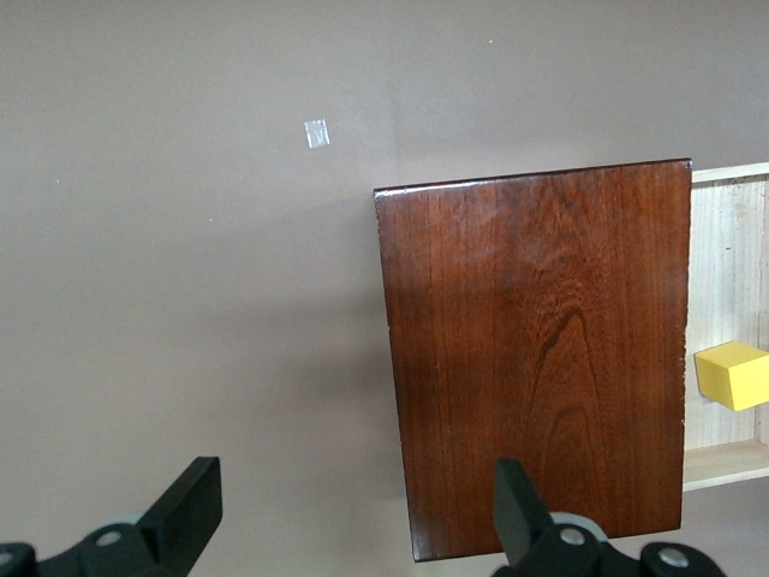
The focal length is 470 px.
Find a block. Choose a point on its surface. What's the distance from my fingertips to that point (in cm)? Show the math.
Where the fingertips would meet: pixel (359, 469), depth: about 16.4 cm
Block: pixel (735, 376), depth: about 46.2 cm
Forward = object depth - fingertip depth = 46.2 - 16.4 = 29.8 cm
Right of the fingertips: about 35.9 cm
Down from the fingertips: about 2.1 cm
Total distance = sqrt(forward^2 + right^2 + down^2) = sqrt(29.8^2 + 35.9^2 + 2.1^2) = 46.7 cm
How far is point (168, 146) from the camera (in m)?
0.54
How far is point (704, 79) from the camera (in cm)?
55.3
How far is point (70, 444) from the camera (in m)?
0.62
